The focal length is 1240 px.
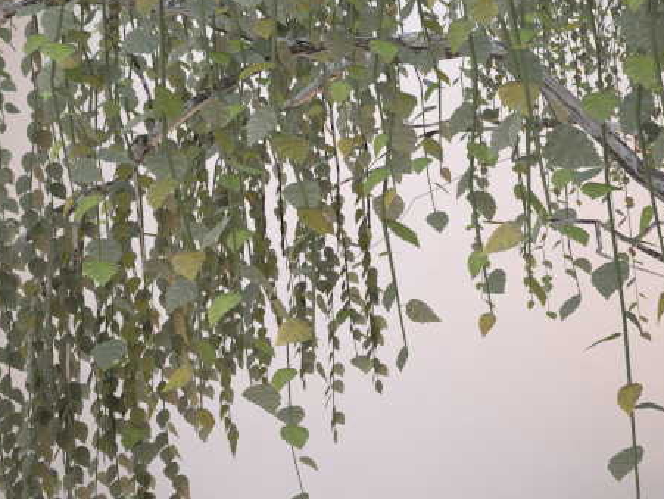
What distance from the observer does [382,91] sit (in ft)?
2.67

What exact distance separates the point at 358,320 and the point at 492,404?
7.29ft

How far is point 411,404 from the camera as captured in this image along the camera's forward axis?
4.23 metres

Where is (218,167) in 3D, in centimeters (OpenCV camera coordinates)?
(-16, -12, 206)

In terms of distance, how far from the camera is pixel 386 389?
4.27 meters

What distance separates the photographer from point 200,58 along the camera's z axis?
457cm

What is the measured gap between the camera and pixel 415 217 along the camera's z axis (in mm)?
4263

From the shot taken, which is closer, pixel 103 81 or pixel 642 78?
pixel 642 78

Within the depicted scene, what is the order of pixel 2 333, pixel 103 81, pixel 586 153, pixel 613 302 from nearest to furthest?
pixel 586 153 < pixel 103 81 < pixel 613 302 < pixel 2 333

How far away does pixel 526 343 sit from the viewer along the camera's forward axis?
410 cm

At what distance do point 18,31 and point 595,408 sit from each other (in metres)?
2.36

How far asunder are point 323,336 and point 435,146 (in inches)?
123

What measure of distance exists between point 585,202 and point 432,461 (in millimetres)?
989

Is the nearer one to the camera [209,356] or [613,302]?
[209,356]

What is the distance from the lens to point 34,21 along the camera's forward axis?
150 centimetres

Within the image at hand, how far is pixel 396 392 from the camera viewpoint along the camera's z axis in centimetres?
425

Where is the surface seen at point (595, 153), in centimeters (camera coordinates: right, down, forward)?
(11, -4, 53)

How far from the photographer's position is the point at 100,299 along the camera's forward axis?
5.52ft

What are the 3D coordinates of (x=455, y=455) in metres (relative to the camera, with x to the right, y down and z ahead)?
(0.40, 0.68, 4.17)

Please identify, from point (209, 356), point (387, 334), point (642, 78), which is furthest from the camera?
point (387, 334)

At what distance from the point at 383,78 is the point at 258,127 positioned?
346 cm

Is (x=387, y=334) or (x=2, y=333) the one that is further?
(x=2, y=333)

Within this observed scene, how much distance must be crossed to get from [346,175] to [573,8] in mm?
2230
